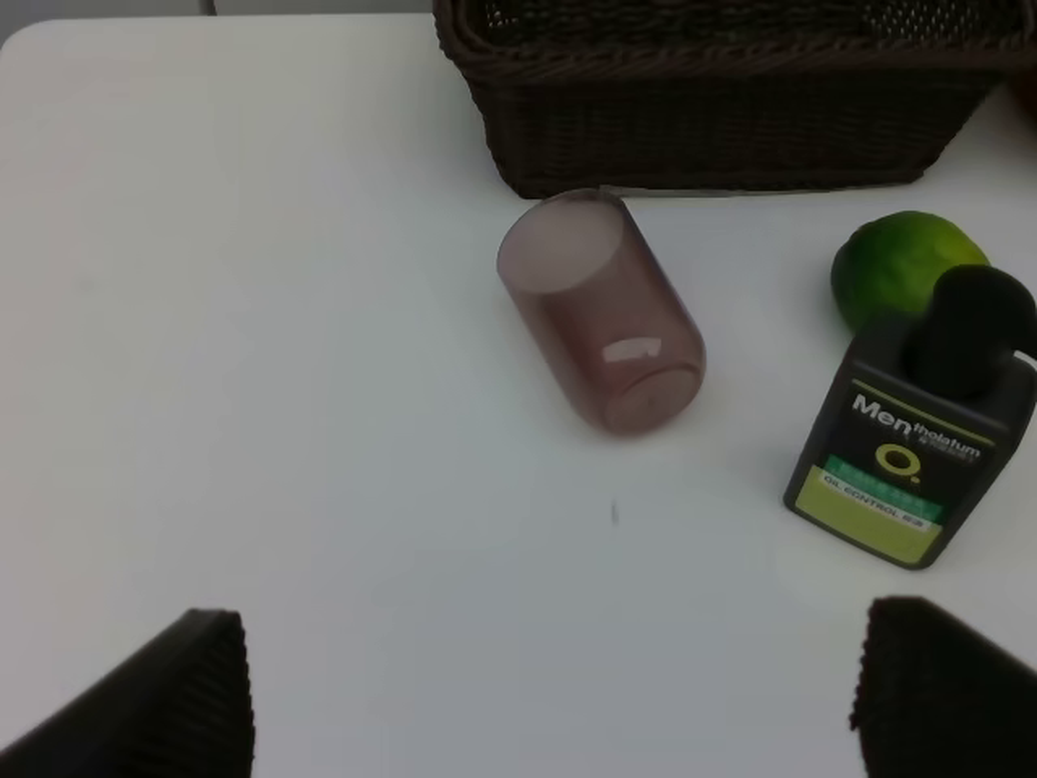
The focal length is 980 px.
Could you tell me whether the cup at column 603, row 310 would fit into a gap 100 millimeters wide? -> Yes
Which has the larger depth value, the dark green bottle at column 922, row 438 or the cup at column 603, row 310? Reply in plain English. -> The cup, by depth.
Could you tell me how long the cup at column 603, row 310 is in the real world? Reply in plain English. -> Roughly 113 millimeters at its longest.
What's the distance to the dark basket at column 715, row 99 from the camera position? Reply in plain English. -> It's about 470 millimeters away.
